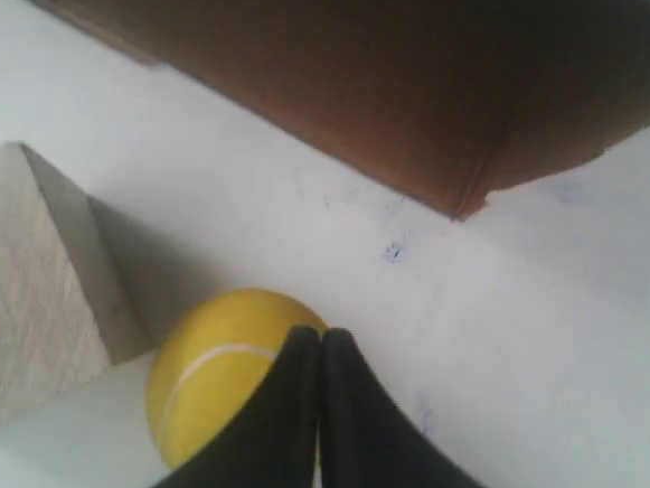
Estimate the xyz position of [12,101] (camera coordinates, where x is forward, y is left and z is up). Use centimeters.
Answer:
(19.3, 11.0, 5.0)

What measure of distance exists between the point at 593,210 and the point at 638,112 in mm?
130

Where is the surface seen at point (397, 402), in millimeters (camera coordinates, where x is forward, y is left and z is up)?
(204, -26, -58)

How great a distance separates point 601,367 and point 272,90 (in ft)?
0.542

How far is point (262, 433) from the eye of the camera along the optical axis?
77 millimetres

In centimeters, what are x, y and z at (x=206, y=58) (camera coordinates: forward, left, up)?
(20.2, 4.4, 6.8)

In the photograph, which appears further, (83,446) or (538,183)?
(538,183)

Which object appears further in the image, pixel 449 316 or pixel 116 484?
pixel 449 316

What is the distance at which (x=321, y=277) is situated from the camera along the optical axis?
205mm

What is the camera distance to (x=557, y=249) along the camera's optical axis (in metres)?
0.221

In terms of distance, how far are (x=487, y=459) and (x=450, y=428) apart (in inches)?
0.70

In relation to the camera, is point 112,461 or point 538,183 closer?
point 112,461

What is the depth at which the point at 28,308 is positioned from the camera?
13.1 cm

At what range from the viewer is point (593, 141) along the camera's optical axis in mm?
125

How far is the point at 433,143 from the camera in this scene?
0.211 metres

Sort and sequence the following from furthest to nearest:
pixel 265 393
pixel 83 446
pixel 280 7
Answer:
pixel 280 7
pixel 83 446
pixel 265 393

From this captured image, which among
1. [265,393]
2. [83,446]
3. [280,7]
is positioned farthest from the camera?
[280,7]

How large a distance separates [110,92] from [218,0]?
2.08 inches

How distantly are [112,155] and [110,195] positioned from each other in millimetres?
15

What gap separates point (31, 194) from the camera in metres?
0.134

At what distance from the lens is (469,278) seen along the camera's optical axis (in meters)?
0.214

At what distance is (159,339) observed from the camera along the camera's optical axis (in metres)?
0.193
